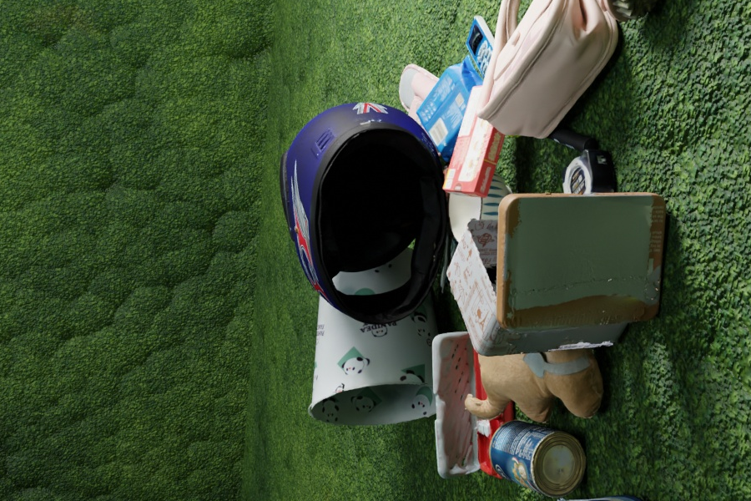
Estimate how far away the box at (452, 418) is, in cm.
107.6
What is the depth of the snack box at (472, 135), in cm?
102.2
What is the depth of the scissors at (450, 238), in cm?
120.8
